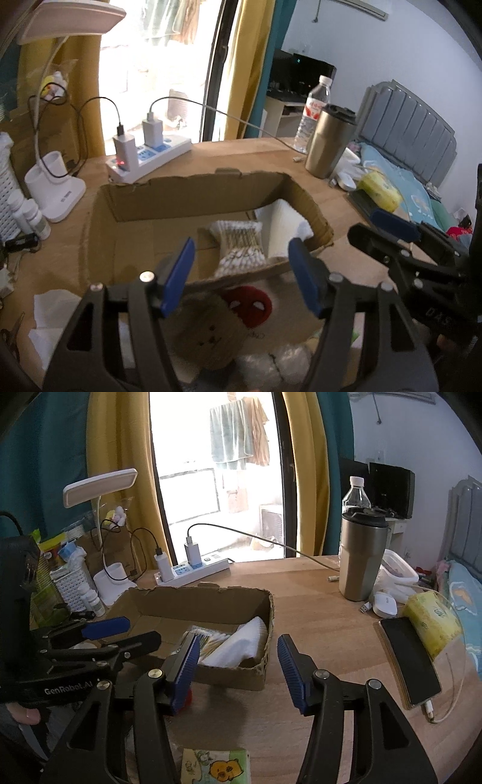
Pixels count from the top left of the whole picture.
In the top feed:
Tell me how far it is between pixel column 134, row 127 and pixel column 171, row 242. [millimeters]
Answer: About 2037 mm, straight-line.
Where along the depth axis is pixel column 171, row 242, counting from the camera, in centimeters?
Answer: I'd estimate 21.7 cm.
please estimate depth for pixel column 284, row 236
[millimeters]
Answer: That's 199 mm.
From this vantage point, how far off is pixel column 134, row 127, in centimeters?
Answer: Its depth is about 172.6 cm.
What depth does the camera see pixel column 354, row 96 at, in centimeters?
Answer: Depth: 151.2 cm.
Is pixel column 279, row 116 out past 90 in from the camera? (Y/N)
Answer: N
